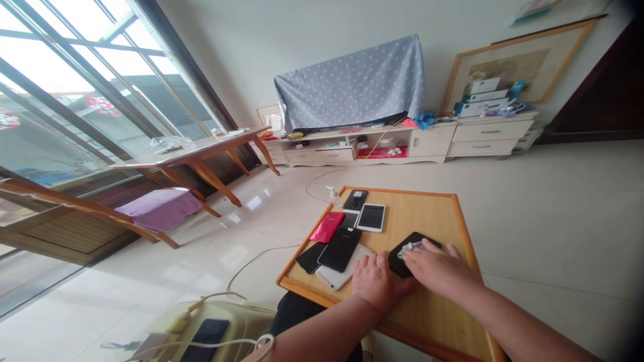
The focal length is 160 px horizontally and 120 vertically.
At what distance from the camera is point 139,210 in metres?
1.226

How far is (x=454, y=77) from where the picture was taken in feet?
4.568

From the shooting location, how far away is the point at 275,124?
180.94 inches

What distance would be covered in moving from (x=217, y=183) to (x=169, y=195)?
357 millimetres

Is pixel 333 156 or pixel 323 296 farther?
pixel 333 156

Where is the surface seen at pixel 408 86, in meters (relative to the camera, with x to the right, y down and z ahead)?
(0.710, -1.103, 1.348)

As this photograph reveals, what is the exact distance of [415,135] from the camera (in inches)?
61.08

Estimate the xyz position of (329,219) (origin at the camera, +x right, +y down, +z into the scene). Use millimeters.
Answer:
(22, 160, 574)

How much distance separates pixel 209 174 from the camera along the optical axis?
1.432 metres

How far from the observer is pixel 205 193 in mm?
2294

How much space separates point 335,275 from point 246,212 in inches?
63.04

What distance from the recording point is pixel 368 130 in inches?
68.25

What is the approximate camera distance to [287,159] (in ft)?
7.347

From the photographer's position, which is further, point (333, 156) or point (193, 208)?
point (333, 156)

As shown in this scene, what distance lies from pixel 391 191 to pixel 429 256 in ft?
1.341

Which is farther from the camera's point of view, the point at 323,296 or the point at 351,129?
the point at 351,129

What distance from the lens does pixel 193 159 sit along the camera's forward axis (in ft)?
3.946

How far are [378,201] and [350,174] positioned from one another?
1200 mm

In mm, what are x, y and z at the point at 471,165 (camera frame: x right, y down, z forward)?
(1423, -259, 1550)

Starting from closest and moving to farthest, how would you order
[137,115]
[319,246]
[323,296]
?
1. [323,296]
2. [319,246]
3. [137,115]

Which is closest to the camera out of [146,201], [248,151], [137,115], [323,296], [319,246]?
[323,296]

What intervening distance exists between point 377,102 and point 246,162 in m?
2.215

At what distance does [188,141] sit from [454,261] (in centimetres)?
229.9
